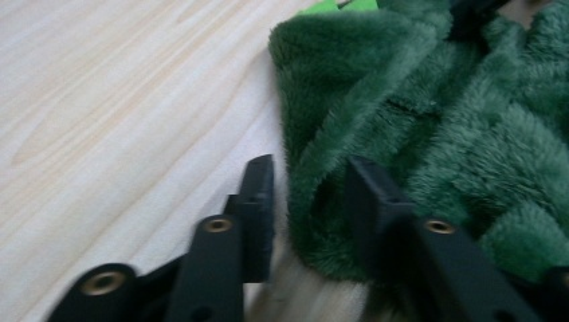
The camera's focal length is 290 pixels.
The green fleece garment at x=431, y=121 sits 10 centimeters from the camera.
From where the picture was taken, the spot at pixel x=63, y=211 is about 11 centimeters away.
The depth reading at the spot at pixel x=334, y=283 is 10 centimeters.
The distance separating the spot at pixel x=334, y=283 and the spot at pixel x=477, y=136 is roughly 7 centimeters.
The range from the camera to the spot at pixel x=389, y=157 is 10 centimeters.
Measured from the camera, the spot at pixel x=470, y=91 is 10 centimeters away.
